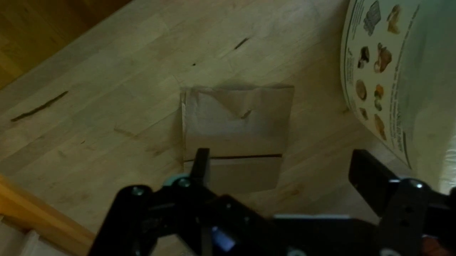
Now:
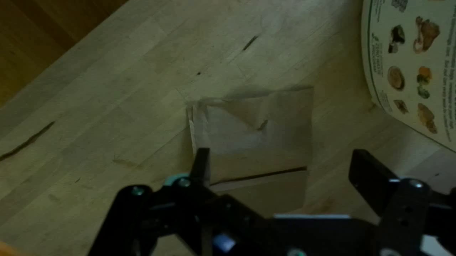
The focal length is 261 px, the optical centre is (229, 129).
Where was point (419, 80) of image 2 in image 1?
[375, 95]
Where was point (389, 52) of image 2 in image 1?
[358, 67]
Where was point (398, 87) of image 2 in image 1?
[362, 97]
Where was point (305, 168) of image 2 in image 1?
[280, 155]
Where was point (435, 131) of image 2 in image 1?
[385, 138]
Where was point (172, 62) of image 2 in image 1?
[172, 53]
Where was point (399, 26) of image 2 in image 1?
[366, 47]
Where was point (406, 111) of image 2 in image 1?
[367, 118]
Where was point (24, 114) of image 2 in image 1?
[43, 82]
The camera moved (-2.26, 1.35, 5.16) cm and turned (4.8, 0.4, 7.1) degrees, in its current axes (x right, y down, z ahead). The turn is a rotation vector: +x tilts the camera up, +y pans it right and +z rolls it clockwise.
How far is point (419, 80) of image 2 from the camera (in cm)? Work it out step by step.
In image 1: (375, 95)
Lens distortion: small
Without the rotation = (375, 95) rotated by (-4.8, -0.4, -7.1) degrees = (367, 100)
Disparity in x = 367 - 419 = -52 px
Pixels from centre = 367 - 229 = 138 px
Depth = (focal length * move right - pixels from centre * move ahead) / disparity = (261 * (-2.26) - 138 * 5.16) / (-52) = (-589.86 - 712.08) / (-52) = -1301.94 / (-52) = 25.0 cm
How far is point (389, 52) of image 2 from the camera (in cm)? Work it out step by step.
In image 1: (358, 67)
Lens distortion: small
Without the rotation = (358, 67) rotated by (-4.8, -0.4, -7.1) degrees = (346, 75)
Disparity in x = 346 - 389 = -43 px
Pixels from centre = 346 - 229 = 117 px
Depth = (focal length * move right - pixels from centre * move ahead) / disparity = (261 * (-2.26) - 117 * 5.16) / (-43) = (-589.86 - 603.72) / (-43) = -1193.58 / (-43) = 27.8 cm
